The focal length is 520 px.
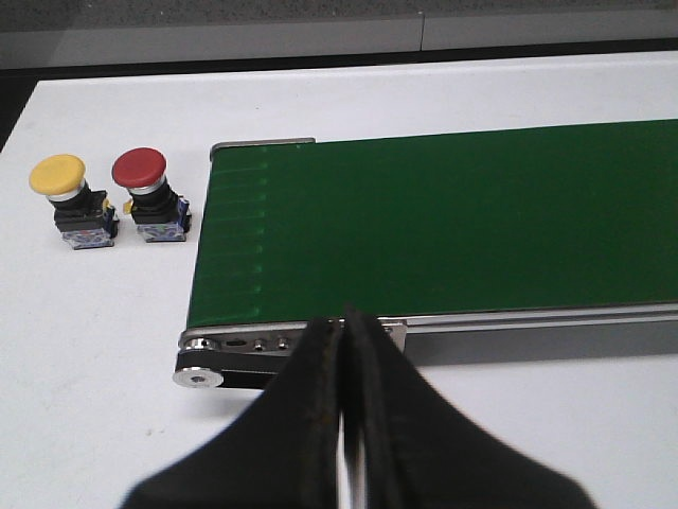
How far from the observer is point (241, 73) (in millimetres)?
565

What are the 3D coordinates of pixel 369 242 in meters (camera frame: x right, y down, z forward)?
(0.019, 0.007, 0.335)

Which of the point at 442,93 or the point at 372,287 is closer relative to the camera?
the point at 372,287

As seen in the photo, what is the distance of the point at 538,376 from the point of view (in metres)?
0.347

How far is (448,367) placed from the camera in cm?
35.4

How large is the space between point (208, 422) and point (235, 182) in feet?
0.532

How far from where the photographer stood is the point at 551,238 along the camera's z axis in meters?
0.330

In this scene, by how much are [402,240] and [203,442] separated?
189mm

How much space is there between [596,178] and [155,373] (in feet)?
1.089

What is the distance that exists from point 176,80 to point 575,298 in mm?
453

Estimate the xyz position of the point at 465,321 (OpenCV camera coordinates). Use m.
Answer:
(0.073, 0.053, 0.302)

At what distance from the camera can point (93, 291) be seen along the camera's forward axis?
0.403 metres

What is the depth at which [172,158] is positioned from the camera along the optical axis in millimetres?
489

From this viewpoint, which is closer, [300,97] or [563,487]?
[563,487]

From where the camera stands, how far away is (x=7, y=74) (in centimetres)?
57.6

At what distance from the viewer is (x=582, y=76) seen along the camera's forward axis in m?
0.533

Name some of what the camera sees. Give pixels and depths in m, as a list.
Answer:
- red button [148, 194]: 0.382 m
- white table [95, 350]: 0.373 m

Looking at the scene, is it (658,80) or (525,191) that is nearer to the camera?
(525,191)
